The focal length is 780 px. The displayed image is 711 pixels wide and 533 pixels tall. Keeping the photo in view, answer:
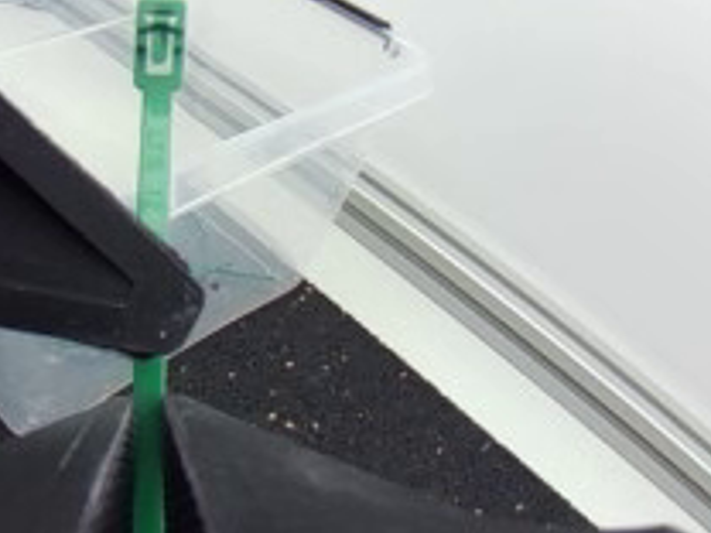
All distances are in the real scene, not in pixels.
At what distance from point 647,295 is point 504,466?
16.2cm

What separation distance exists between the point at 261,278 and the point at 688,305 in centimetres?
29.5

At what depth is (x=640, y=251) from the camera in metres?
0.519

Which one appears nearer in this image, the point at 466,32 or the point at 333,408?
the point at 333,408

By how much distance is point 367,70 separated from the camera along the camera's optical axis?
457 mm

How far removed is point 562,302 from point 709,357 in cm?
12.0

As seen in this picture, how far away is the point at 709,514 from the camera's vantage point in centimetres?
49.6

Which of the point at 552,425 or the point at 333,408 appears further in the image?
the point at 552,425

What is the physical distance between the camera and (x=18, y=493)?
0.058m

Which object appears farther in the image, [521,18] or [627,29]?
[521,18]

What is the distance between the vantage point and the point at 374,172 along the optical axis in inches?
24.35

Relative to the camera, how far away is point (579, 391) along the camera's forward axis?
538 millimetres

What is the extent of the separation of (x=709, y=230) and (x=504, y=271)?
0.160 metres

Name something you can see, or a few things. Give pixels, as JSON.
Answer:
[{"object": "tie", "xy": [158, 148]}]

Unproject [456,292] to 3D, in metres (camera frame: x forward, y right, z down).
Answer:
(0.575, 0.075, 0.019)

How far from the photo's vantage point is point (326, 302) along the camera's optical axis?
52.5 centimetres

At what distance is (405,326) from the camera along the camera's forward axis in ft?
1.810

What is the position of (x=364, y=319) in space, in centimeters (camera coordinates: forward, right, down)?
(54.5, 0.7, 3.7)
